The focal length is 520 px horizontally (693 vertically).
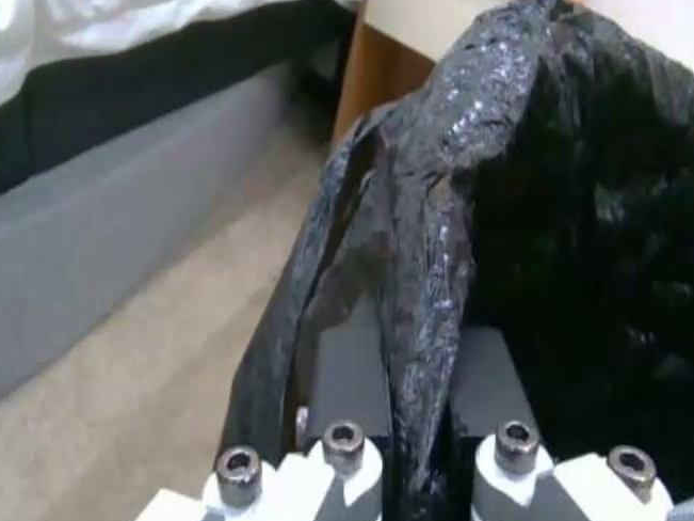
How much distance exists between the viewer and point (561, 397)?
0.751 ft

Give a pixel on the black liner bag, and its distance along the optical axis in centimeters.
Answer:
(523, 243), 18.5 centimeters

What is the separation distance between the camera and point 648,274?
21.0 centimetres

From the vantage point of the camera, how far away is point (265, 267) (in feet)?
3.07

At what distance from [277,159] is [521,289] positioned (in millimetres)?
1040

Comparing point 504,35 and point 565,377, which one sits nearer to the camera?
point 504,35

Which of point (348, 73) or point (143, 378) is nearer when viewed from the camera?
point (143, 378)

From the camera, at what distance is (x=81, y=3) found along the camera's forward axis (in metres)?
0.52

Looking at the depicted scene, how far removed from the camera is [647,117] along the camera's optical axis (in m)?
0.18

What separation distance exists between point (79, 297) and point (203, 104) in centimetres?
29.8

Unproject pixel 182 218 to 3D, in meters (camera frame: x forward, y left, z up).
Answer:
(0.874, 0.272, 0.051)

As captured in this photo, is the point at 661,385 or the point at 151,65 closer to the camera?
the point at 661,385

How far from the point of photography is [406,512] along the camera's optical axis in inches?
3.56

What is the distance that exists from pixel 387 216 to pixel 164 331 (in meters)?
0.71

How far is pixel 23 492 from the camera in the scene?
0.56 m

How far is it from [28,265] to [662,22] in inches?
48.82

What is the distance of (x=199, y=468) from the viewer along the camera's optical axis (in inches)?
24.95

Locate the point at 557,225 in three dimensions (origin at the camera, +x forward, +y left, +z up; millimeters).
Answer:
(186, -75, 9)
